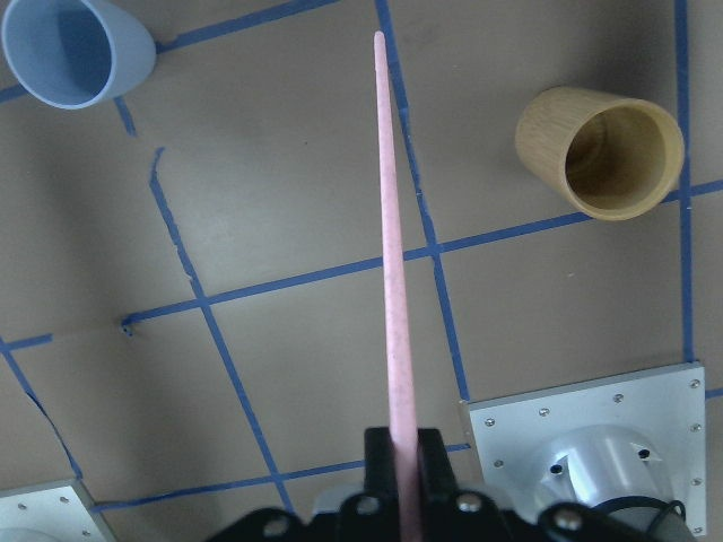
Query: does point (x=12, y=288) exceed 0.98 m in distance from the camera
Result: no
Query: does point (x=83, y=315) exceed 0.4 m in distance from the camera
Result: yes
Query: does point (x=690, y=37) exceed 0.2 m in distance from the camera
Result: yes
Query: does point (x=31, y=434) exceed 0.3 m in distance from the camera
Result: yes
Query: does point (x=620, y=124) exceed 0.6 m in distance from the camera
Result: no
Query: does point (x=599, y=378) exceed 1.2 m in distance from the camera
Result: no
